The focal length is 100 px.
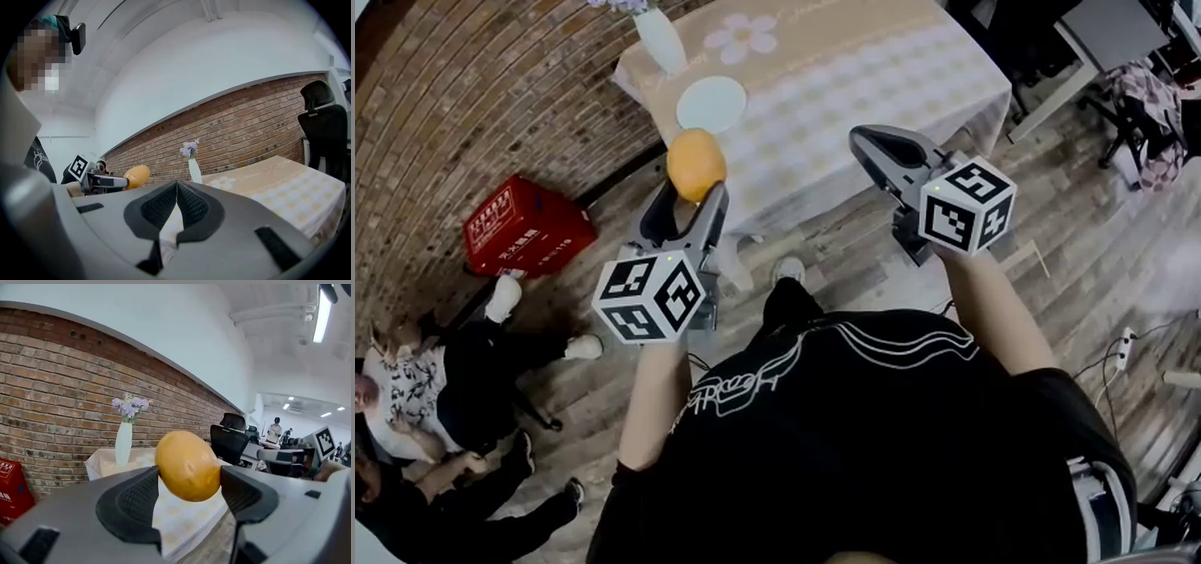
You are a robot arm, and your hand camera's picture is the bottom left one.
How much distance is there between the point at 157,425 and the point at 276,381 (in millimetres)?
3157

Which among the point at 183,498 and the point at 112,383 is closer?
the point at 183,498

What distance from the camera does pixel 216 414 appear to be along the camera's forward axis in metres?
1.631

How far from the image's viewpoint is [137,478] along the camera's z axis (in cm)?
7.1

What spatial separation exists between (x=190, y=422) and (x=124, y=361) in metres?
0.910

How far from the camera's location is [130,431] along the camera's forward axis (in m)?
0.479

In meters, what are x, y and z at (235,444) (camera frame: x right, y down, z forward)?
(0.693, 0.258, 1.091)

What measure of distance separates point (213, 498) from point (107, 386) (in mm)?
872

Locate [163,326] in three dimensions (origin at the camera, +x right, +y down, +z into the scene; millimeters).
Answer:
(-117, -714, 587)

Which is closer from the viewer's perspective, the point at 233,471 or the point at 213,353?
the point at 233,471

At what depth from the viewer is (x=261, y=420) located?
478.2 centimetres

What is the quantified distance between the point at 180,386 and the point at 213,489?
1.030m

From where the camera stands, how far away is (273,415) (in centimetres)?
428.4

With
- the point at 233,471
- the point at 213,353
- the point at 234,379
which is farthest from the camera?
the point at 234,379

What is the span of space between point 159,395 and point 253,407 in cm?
265.1

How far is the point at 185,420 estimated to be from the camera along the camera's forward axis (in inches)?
46.34

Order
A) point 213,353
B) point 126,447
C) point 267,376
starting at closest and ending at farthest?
1. point 126,447
2. point 213,353
3. point 267,376

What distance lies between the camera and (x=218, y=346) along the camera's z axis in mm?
1040

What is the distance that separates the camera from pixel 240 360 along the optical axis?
1563 millimetres

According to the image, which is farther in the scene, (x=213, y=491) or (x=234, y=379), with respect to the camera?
(x=234, y=379)

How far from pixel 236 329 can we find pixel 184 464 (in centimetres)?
237.7

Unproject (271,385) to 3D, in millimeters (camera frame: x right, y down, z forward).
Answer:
(2539, -1017, 1958)

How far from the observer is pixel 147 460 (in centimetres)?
59.9
